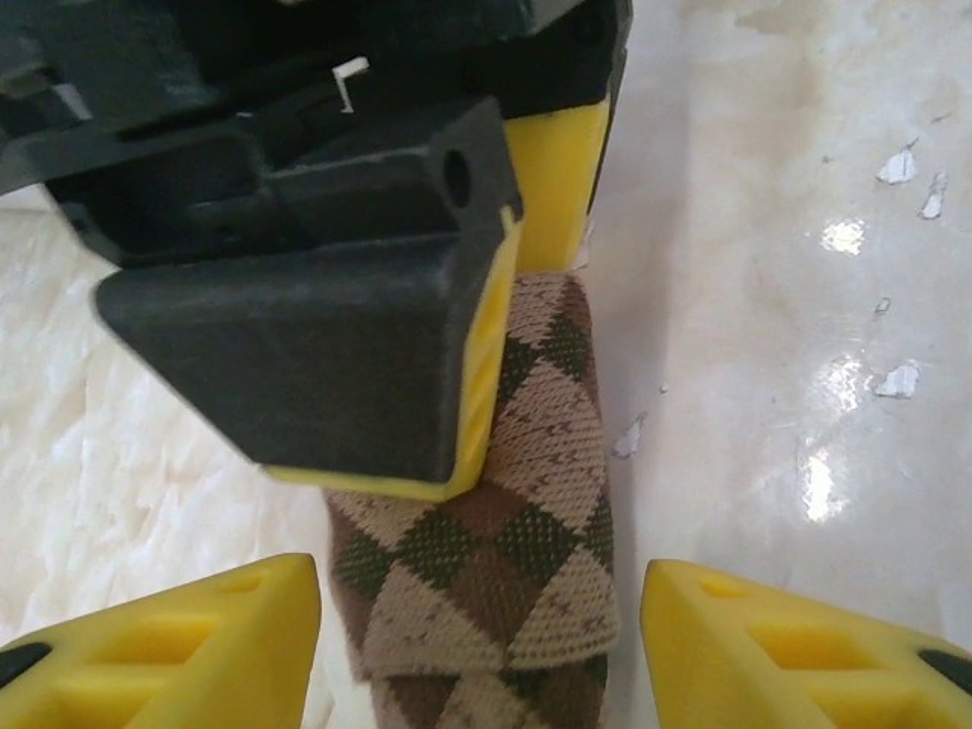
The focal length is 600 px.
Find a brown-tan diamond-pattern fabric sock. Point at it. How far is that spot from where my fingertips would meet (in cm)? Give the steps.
Where the fingertips would meet: pixel (481, 587), depth ≈ 9.4 cm
Brown-tan diamond-pattern fabric sock: pixel (532, 456), depth ≈ 11.1 cm
Ahead = object depth - fingertip depth = 11.1 - 9.4 = 1.7 cm
Right of the fingertips ≈ 1.0 cm
Down from the fingertips ≈ -1.8 cm
Distance = √(ahead² + right² + down²) = √(1.7² + 1.0² + (-1.8)²) = 2.7 cm
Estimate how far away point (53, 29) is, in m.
0.06
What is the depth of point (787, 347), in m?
0.13
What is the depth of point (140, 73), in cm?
6.1
